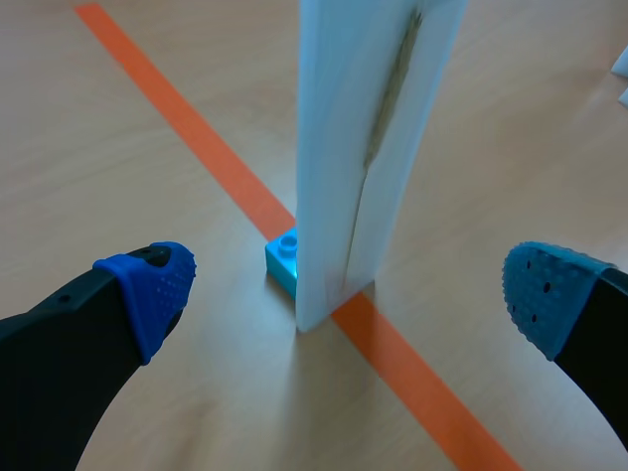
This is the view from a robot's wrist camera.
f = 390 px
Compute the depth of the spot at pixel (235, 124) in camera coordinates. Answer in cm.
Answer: Roughly 25.1 cm from the viewpoint.
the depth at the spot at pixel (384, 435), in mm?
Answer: I'd estimate 149 mm.
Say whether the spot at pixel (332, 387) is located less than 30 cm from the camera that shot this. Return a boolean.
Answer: True
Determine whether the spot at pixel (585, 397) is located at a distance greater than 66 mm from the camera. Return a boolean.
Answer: True
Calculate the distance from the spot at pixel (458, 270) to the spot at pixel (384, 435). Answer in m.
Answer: 0.089 m
